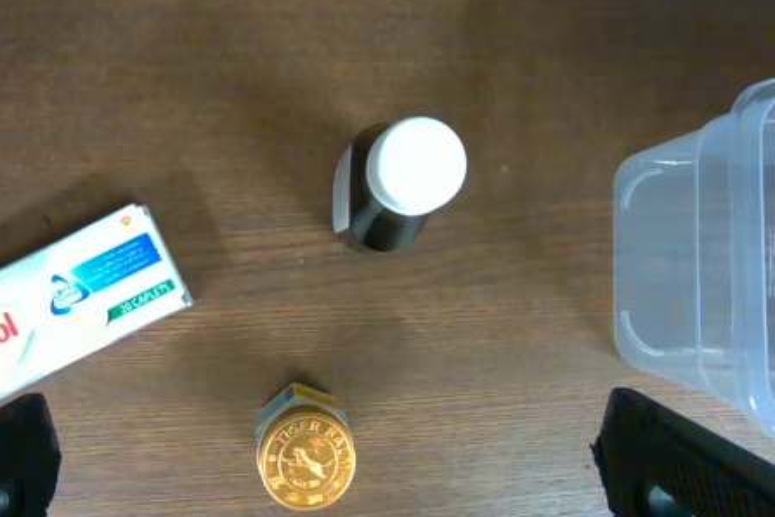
What planar nudge makes the fingers point straight at the gold-lidded jar at pixel (x=306, y=441)? Answer in a sentence. Answer: The lateral and vertical move bringing the gripper in line with the gold-lidded jar at pixel (x=306, y=441) is 10 millimetres to the left and 105 millimetres down.
What planar nudge makes the fingers point straight at the dark bottle at pixel (x=403, y=163)? Answer in a sentence. Answer: The lateral and vertical move bringing the gripper in line with the dark bottle at pixel (x=403, y=163) is 23 millimetres to the right and 10 millimetres up.
How far forward must the end effector still travel before its fingertips draw level with the container at pixel (x=749, y=264)? Answer in a sentence. Answer: Projected onto the approach axis, the distance from the fingertips to the container at pixel (x=749, y=264) comes to 109 millimetres.
Is the box at pixel (x=97, y=285) inside 100 millimetres of the manipulator's finger tips? Write 1 for yes and 0 for no. Answer: 0
Need the left-right offset of the container at pixel (x=749, y=264) wrt the fingertips. Answer in a sentence. Answer: Lining my fingers up with the container at pixel (x=749, y=264) takes a sideways move of 156 millimetres to the right.
Estimate depth: the gold-lidded jar at pixel (x=306, y=441). Answer in a sentence. Answer: The distance from the camera to the gold-lidded jar at pixel (x=306, y=441) is 225 millimetres.
How far must the jaws travel forward to reach the level of the dark bottle at pixel (x=403, y=163)? Answer in a sentence. Answer: The axial distance from the jaws to the dark bottle at pixel (x=403, y=163) is 98 millimetres.
